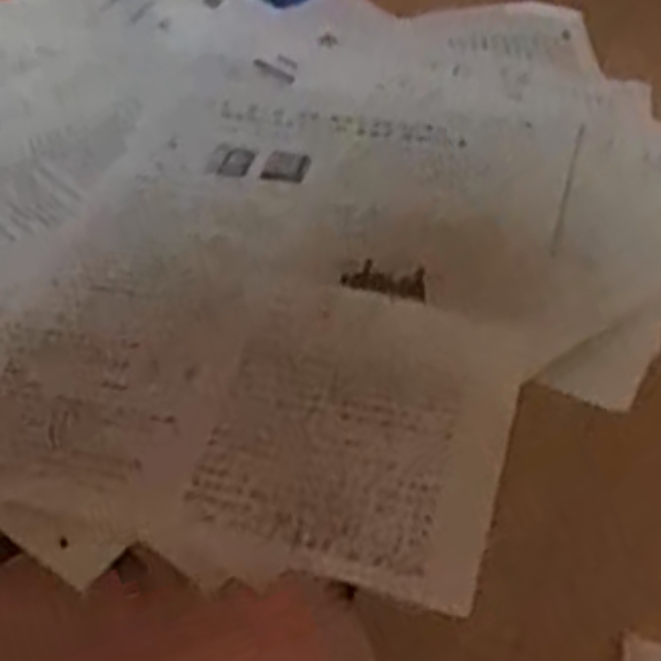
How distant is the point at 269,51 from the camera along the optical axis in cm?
63.5

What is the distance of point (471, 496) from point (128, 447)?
0.118 meters

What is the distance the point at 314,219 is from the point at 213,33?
0.163 metres

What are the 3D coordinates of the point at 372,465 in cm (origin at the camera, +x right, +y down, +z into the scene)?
(1.4, 4.6, 41.4)

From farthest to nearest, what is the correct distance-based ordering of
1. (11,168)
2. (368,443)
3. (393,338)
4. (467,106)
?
(467,106), (11,168), (393,338), (368,443)

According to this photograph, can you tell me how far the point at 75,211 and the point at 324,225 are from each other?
10.9 cm

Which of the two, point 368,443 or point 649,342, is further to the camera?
point 649,342

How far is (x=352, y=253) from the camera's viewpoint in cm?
50.3

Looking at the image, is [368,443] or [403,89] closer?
[368,443]

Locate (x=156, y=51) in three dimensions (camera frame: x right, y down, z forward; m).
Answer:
(-0.089, -0.141, 0.630)

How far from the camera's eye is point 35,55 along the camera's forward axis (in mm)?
604

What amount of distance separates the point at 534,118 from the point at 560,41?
0.207ft

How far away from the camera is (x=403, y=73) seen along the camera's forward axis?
2.006 feet

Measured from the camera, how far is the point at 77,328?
45.9cm

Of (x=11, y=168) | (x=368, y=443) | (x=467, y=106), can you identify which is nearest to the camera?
(x=368, y=443)

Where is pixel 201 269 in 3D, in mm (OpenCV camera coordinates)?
(-51, -24, 486)

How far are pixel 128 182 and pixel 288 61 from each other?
0.127 metres

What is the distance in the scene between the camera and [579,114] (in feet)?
1.951

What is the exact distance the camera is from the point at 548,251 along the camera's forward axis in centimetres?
51.1

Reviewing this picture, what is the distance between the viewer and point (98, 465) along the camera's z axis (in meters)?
0.415

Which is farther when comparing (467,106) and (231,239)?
(467,106)

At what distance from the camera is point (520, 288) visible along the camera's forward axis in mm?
492

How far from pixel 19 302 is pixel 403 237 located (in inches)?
6.29
